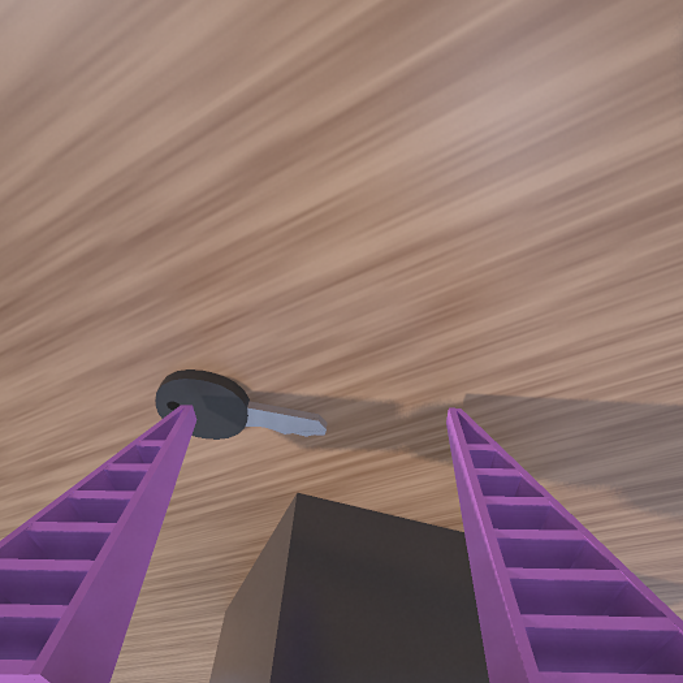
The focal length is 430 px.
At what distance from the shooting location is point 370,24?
66 mm

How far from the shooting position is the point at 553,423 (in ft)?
0.405

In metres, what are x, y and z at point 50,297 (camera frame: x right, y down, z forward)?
(-0.069, -0.010, 0.104)

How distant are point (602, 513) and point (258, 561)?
0.139m

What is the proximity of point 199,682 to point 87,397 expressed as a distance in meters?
0.348

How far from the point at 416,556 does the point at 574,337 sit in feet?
0.318

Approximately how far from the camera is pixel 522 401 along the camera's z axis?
0.118 metres

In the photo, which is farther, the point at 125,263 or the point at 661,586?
the point at 661,586

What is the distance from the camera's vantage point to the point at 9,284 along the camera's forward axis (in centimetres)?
10.2

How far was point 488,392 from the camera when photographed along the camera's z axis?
0.117m

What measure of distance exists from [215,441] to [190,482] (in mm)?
28

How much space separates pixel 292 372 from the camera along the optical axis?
4.55 inches

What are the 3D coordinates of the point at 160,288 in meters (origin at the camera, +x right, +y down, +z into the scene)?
(-0.041, -0.012, 0.100)

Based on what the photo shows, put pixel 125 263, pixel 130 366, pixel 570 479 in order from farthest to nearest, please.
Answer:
pixel 570 479 > pixel 130 366 > pixel 125 263

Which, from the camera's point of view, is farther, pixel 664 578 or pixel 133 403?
pixel 664 578

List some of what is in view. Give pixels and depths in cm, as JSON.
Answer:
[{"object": "bin", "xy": [354, 612], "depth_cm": 13.3}, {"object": "key", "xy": [228, 407], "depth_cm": 12.1}]

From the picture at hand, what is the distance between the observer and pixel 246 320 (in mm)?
105

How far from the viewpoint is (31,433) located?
0.140m
